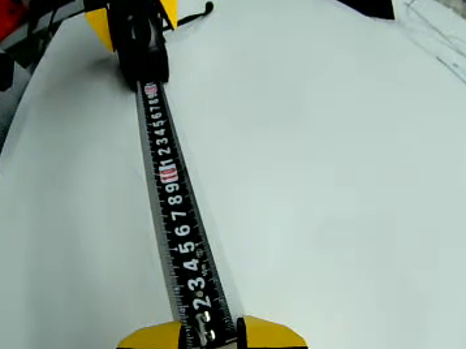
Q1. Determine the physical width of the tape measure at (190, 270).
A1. 2.5cm

